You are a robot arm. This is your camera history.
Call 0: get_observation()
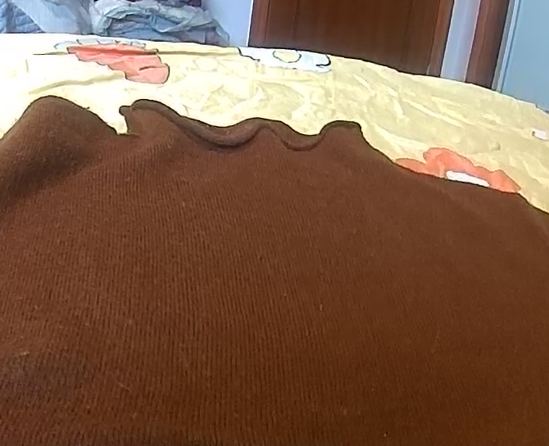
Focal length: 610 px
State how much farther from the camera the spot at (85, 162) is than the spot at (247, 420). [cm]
by 13.0 centimetres
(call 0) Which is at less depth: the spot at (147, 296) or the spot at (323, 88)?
The spot at (147, 296), by the look of it.
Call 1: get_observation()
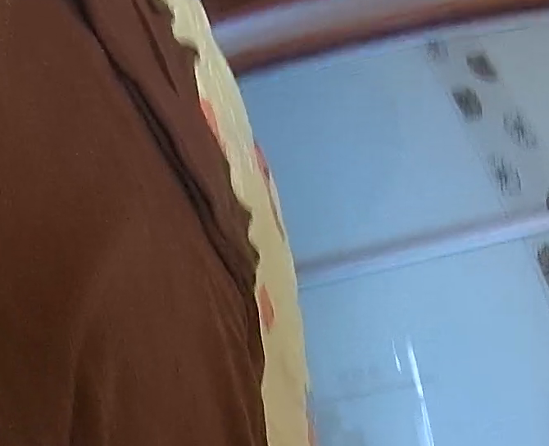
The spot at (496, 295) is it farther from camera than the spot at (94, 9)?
yes
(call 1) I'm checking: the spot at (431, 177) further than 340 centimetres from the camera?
no
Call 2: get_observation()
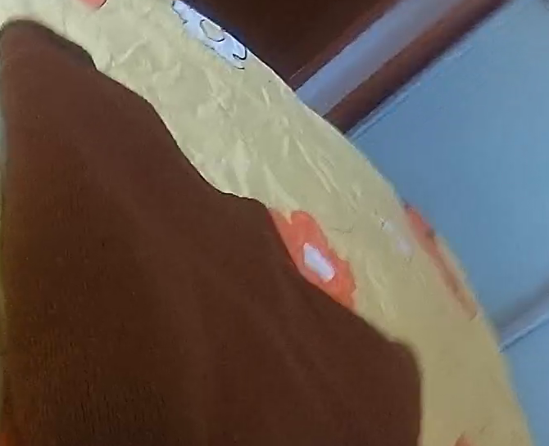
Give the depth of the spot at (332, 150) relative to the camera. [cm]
Roughly 71.6 centimetres from the viewpoint.
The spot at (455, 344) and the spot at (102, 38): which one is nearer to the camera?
It looks like the spot at (102, 38) is nearer.
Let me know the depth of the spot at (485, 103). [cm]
I'd estimate 143.5 centimetres.
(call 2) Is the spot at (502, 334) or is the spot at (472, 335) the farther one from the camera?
The spot at (502, 334) is more distant.
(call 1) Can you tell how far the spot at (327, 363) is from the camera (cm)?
Around 121.7 centimetres.
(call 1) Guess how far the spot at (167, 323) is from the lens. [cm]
Maybe 27.3 centimetres.
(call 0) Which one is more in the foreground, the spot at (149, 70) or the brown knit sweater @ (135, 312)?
It's the brown knit sweater @ (135, 312).
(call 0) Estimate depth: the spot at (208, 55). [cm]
About 60.6 centimetres from the camera.
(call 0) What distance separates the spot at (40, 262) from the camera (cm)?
Maybe 20.0 centimetres.
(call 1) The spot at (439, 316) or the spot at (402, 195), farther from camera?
That would be the spot at (402, 195).
